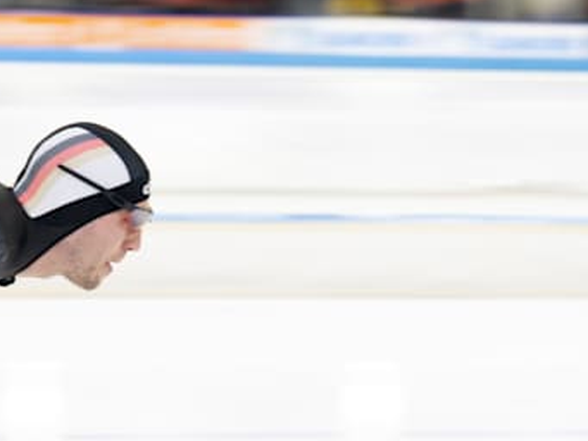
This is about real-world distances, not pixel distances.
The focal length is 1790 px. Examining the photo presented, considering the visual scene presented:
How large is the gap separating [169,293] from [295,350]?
2.64ft

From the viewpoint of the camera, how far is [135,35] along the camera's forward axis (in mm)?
16985

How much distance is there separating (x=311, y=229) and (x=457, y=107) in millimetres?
7005

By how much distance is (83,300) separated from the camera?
5374 mm

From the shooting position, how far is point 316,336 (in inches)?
200

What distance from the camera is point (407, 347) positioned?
4.97m

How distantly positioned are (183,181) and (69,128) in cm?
614

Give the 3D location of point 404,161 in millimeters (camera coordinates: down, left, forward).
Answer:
(-302, -555, 9154)

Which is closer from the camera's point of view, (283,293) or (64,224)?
(64,224)

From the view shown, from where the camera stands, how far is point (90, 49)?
659 inches

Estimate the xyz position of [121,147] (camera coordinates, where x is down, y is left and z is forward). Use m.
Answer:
(-0.08, 0.19, 2.01)

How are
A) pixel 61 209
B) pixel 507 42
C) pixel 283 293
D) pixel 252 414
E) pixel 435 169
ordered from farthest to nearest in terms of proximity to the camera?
1. pixel 507 42
2. pixel 435 169
3. pixel 283 293
4. pixel 252 414
5. pixel 61 209

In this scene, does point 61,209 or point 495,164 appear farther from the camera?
point 495,164

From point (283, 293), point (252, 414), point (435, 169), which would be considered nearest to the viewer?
point (252, 414)

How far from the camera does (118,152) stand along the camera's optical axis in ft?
6.58

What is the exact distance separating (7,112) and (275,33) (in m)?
6.52

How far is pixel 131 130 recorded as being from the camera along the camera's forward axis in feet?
34.3

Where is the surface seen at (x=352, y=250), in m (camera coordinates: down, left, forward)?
(0.10, -0.18, 5.74)

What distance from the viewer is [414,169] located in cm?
882

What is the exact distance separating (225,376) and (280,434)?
1.96 feet

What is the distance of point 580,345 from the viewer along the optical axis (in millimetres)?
5118

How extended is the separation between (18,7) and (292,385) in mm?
13296

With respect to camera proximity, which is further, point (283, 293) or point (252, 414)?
point (283, 293)
